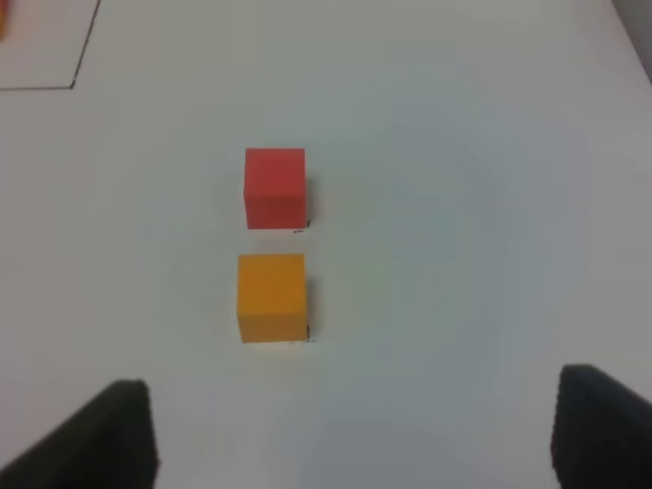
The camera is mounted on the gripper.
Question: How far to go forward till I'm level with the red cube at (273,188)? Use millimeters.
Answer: The red cube at (273,188) is 295 millimeters ahead.

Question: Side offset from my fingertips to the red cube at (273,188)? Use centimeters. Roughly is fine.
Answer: About 3 centimeters left.

